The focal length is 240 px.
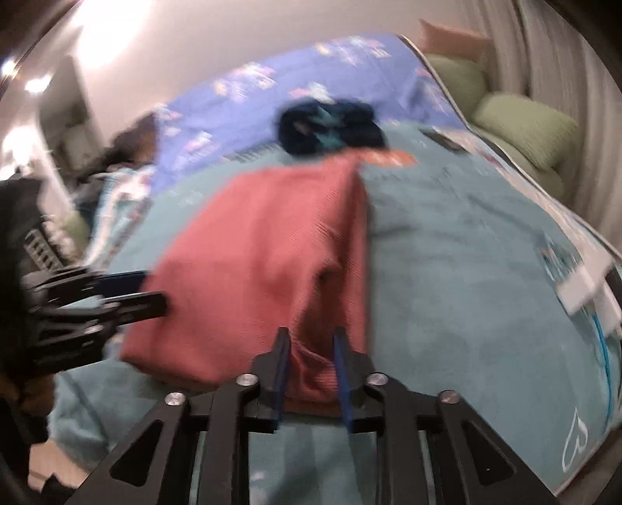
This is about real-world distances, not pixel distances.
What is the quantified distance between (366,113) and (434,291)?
1.133ft

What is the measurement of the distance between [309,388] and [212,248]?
4.95 inches

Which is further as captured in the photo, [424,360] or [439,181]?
[439,181]

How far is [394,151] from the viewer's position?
33.8 cm

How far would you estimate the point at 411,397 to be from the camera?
6.5cm

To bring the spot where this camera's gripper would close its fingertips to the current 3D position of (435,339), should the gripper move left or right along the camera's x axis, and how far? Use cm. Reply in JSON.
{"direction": "right", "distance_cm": 7.3}

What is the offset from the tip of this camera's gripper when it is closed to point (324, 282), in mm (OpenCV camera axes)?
(6, -30, 6)

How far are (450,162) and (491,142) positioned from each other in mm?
537

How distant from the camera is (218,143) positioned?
86.0cm

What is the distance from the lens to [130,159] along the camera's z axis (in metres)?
1.023

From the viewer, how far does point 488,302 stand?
0.132 m

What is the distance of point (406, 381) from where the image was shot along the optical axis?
0.113 m

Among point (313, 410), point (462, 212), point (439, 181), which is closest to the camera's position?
point (313, 410)

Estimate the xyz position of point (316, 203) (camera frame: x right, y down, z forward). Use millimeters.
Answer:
(5, -53, 180)

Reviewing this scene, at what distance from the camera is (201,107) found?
0.945 meters

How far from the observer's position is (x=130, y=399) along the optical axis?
128mm

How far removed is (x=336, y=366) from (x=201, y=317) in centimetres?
8.9

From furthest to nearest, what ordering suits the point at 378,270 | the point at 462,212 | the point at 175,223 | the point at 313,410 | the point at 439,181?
the point at 175,223 > the point at 439,181 > the point at 462,212 > the point at 378,270 > the point at 313,410

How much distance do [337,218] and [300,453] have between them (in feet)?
0.489

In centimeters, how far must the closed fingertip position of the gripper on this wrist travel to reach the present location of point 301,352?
2.1

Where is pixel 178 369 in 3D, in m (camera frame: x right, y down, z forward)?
(-0.080, 0.059, 0.121)

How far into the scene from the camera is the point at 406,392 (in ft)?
0.220

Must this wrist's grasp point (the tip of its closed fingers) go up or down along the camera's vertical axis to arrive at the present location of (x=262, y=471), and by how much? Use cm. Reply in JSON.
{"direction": "down", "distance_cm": 6.7}

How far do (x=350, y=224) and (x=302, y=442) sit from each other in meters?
0.149

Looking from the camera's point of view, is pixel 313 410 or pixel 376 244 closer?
pixel 313 410

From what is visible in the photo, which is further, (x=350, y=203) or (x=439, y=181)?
(x=439, y=181)

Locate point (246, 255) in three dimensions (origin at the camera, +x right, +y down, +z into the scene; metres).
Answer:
(-0.044, -0.012, 0.159)
